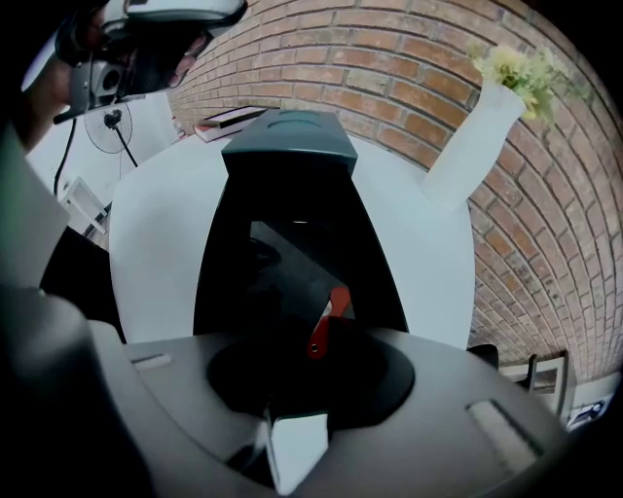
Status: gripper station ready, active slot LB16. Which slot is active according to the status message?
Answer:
The active slot is LB16.
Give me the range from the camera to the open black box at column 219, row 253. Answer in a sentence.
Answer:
From where the picture was taken, the open black box at column 219, row 253 is about 4.0 in away.
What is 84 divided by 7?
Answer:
84 divided by 7 is 12.
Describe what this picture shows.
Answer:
A fisheye view from a gripper shows a dark open container with a red item in it on a white table, with a vase of flowers beside a brick wall and a hand holding a device at the upper left.
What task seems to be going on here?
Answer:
A gripper seems to be putting a small item into a dark open container or taking it out.
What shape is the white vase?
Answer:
The vase is tall and slender with gently curving sides.
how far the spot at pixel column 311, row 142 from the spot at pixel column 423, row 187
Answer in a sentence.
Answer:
A string stretched from the spot at pixel column 311, row 142 to the spot at pixel column 423, row 187 would measure 9.9 in.
